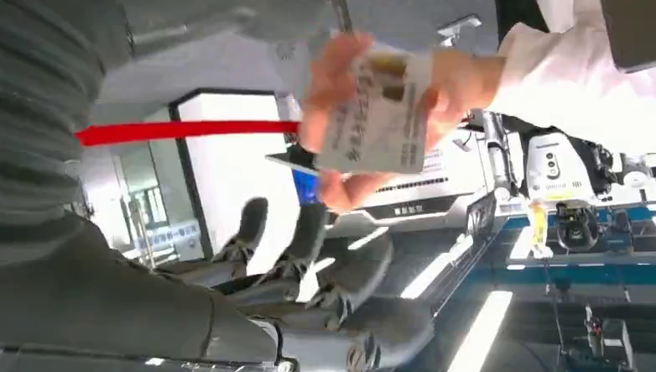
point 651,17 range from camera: 0.164 meters.
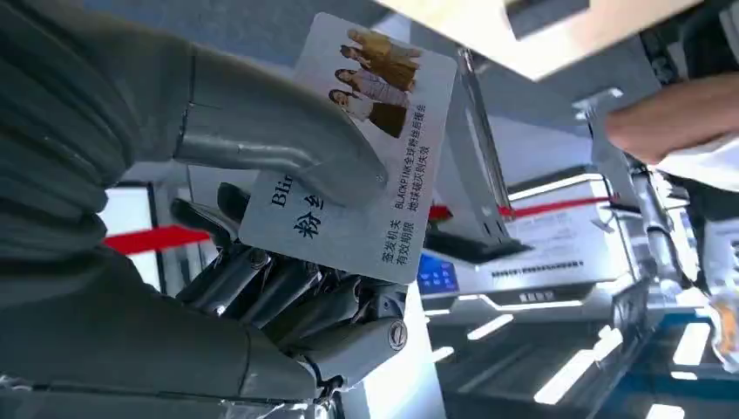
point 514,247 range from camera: 1.247 meters.
